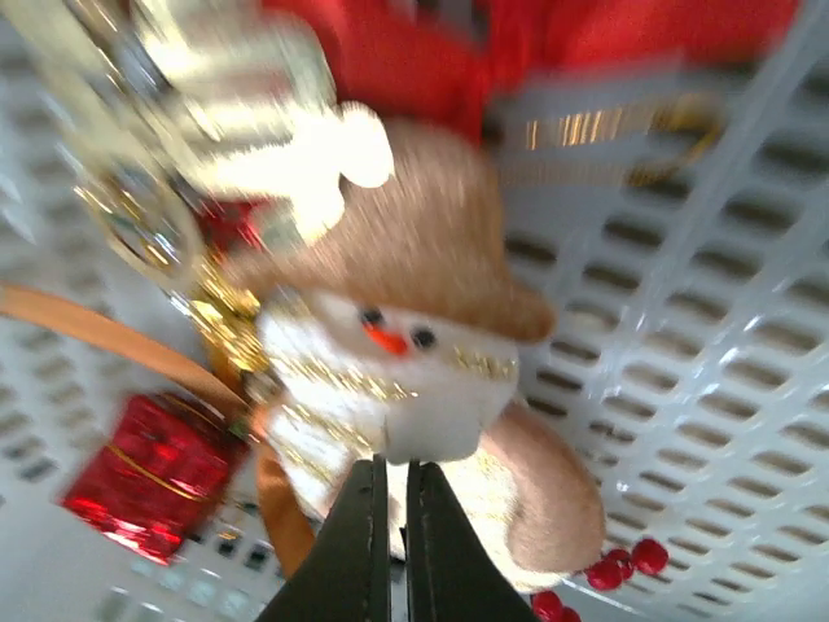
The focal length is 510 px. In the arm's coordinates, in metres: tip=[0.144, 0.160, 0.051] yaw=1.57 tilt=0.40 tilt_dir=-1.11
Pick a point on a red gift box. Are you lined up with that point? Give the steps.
Red gift box: pixel (149, 473)
Where the gripper would land: (428, 474)
Error right in the picture ≈ -0.074 m
Error up in the picture ≈ -0.026 m
Picture right, in the arm's axes = (cos(yaw), sin(yaw)) = (cos(1.57), sin(1.57)) = (0.001, 1.000)
Picture up, in the arm's axes = (-sin(yaw), cos(yaw)) = (-1.000, 0.001)
Move = error right · picture right + error up · picture up = -0.074 · (0.001, 1.000) + (-0.026) · (-1.000, 0.001) = (0.026, -0.074) m
Target = tip + move = (0.144, 0.160) + (0.026, -0.074) = (0.170, 0.086) m
Distance to move = √(0.026² + (-0.074)²) = 0.078 m
Lined up (within 0.02 m)? 0.078 ≥ 0.02, so no
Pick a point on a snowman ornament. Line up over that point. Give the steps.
Snowman ornament: pixel (390, 377)
Where the gripper would land: (428, 474)
Error right in the picture ≈ -0.011 m
Error up in the picture ≈ 0.015 m
Picture right, in the arm's axes = (cos(yaw), sin(yaw)) = (cos(1.57), sin(1.57)) = (0.001, 1.000)
Picture up, in the arm's axes = (-sin(yaw), cos(yaw)) = (-1.000, 0.001)
Move = error right · picture right + error up · picture up = -0.011 · (0.001, 1.000) + 0.015 · (-1.000, 0.001) = (-0.015, -0.011) m
Target = tip + move = (0.144, 0.160) + (-0.015, -0.011) = (0.129, 0.149) m
Distance to move = √((-0.015)² + (-0.011)²) = 0.019 m
Lined up already (within 0.02 m)? 0.019 < 0.02, so yes
